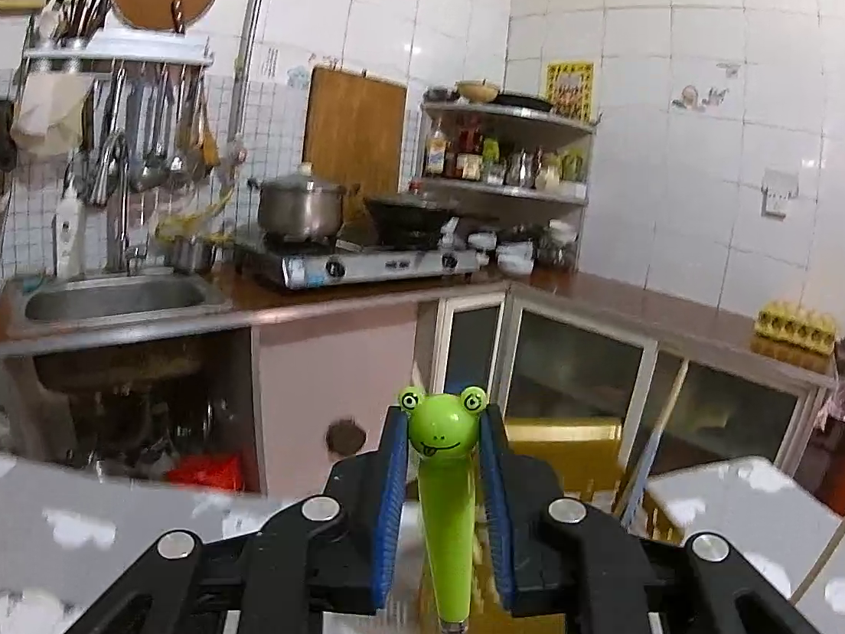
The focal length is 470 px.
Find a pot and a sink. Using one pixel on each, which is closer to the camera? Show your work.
Pot: at (301, 207), depth ≈ 120.0 cm
Sink: at (117, 299), depth ≈ 92.7 cm
Comparison: 92.7 < 120.0
Closer: sink
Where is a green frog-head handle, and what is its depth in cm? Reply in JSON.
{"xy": [445, 506], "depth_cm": 12.2}
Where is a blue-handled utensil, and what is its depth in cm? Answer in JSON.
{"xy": [644, 467], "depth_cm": 29.9}
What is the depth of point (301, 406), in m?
1.179
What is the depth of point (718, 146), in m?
1.533
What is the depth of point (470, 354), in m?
1.572
